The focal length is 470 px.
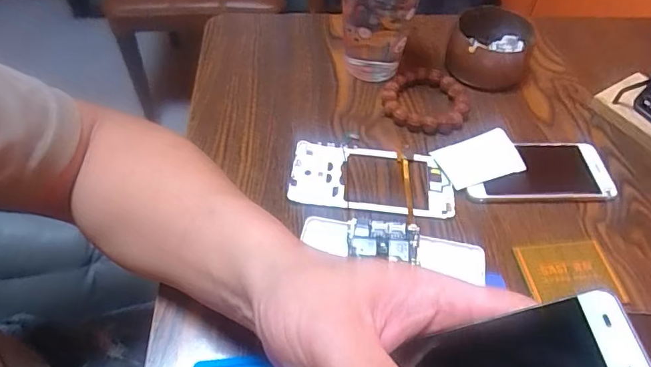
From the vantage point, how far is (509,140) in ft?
1.439

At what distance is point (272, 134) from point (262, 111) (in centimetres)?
3.3

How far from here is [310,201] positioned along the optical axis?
40.0cm

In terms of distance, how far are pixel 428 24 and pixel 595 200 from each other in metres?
0.281

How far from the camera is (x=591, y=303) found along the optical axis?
166 mm

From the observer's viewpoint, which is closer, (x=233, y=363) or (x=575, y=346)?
(x=575, y=346)

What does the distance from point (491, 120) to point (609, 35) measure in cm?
31.0

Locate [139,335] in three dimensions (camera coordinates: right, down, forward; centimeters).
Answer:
(-21.6, 17.6, 54.9)

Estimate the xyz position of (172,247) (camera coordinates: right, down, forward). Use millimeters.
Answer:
(-94, 39, 291)

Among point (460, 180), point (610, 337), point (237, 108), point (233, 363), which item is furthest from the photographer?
point (237, 108)

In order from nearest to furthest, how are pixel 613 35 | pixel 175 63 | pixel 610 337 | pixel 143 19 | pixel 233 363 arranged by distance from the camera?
pixel 610 337
pixel 233 363
pixel 613 35
pixel 143 19
pixel 175 63

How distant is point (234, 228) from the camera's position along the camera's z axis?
26.0 cm

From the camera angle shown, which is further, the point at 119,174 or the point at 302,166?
the point at 302,166

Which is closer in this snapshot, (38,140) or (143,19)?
(38,140)

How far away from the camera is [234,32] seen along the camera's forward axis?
0.561m

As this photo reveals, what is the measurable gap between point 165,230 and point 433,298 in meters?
0.177

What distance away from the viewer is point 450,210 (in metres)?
0.400

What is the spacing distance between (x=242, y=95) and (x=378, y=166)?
15.9cm

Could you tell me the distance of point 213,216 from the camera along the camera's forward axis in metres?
0.274

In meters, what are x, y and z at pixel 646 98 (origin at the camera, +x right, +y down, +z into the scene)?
(0.317, -0.084, 0.460)

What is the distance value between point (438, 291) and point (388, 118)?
30.1 centimetres

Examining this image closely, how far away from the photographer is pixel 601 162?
438mm

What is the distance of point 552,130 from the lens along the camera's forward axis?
46.9 centimetres
